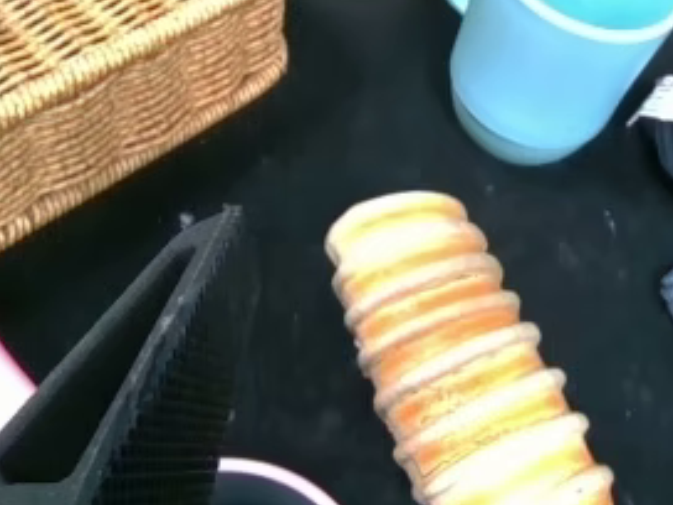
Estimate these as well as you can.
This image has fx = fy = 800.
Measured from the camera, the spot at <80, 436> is 87 millimeters away.
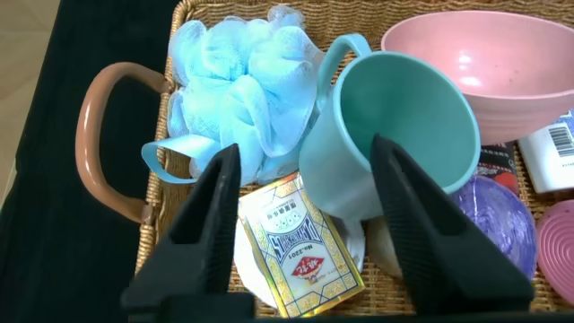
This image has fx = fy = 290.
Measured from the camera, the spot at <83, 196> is 294 millimeters away.
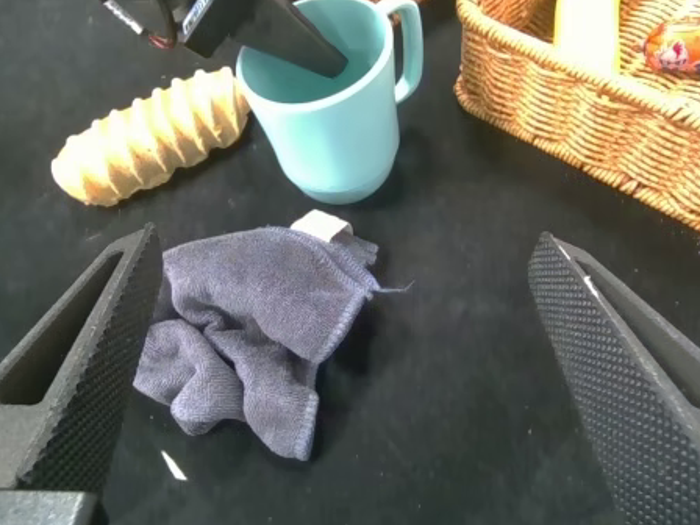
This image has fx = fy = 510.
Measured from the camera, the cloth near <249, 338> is 253 millimeters away.
